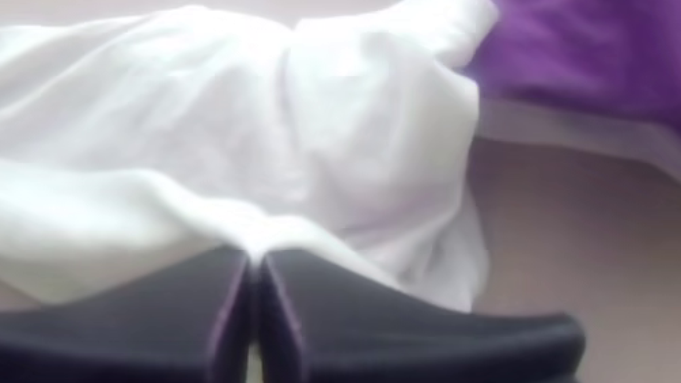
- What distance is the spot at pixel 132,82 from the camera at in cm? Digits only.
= 19.9
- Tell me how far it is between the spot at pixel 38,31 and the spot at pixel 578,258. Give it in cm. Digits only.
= 32.1
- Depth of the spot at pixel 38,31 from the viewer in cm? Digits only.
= 21.8
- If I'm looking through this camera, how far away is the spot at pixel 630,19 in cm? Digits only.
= 12.3
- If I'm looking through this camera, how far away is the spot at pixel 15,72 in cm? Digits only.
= 21.7
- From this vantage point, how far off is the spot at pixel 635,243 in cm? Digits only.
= 20.9
